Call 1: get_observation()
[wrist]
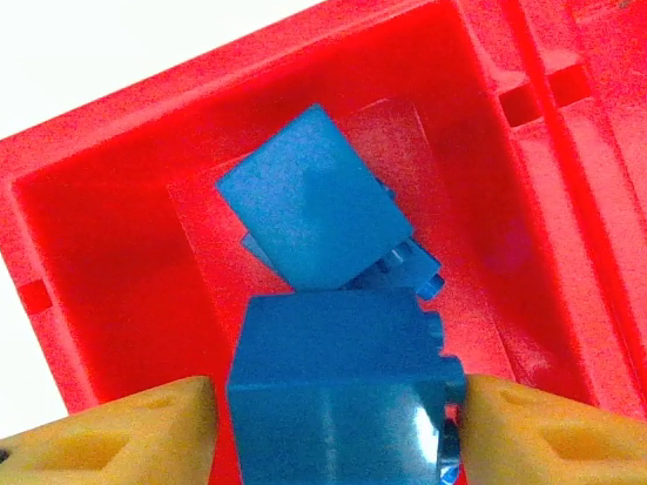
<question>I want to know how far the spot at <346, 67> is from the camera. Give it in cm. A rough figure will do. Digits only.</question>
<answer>11</answer>
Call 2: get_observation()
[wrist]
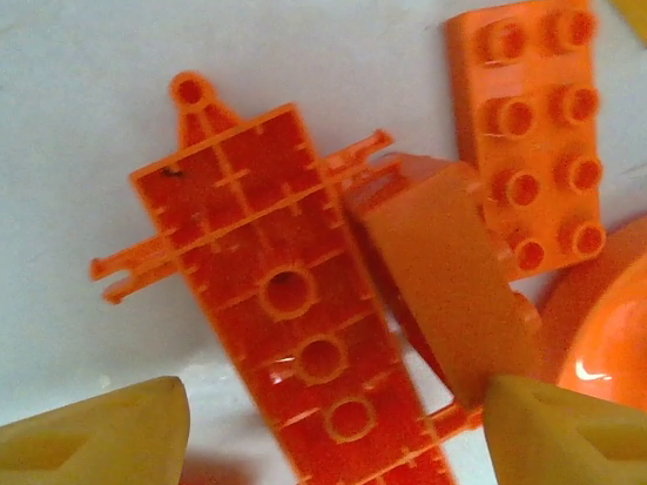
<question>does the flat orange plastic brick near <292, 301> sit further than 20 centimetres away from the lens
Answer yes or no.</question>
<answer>no</answer>
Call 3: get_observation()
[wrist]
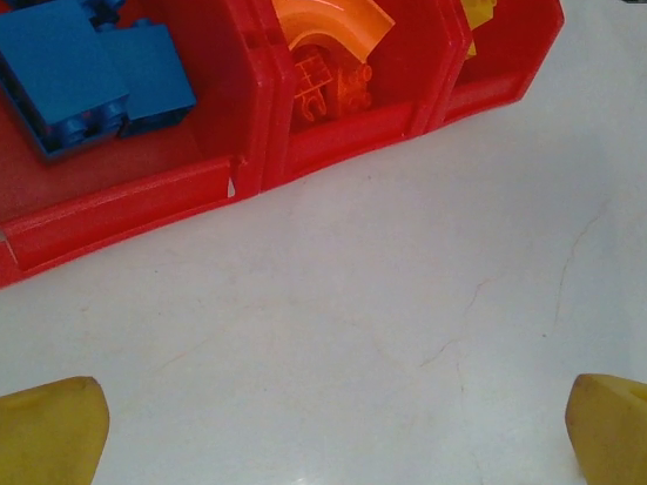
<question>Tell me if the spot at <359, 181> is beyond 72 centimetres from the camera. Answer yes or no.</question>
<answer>no</answer>
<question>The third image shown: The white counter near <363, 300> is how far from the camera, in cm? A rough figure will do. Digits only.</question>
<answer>29</answer>
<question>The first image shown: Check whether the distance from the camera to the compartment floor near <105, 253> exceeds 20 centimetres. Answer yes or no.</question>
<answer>no</answer>
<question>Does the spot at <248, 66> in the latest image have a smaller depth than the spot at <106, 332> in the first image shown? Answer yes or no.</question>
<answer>no</answer>
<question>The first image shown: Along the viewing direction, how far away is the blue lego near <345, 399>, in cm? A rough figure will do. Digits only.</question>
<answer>8</answer>
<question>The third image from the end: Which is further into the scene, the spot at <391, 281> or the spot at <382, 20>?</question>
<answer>spot at <391, 281></answer>
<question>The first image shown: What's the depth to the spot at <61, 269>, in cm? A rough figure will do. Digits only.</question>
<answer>11</answer>
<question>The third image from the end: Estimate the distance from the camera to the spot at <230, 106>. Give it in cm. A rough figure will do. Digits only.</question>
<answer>11</answer>
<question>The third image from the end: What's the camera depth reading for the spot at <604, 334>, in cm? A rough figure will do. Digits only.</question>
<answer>9</answer>
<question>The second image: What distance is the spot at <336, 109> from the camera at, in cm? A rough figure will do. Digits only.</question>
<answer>10</answer>
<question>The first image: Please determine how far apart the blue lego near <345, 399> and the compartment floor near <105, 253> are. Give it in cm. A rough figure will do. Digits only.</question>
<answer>8</answer>
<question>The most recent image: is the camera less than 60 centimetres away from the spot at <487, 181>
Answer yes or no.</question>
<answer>yes</answer>
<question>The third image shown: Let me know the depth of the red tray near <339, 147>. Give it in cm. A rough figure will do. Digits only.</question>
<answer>25</answer>
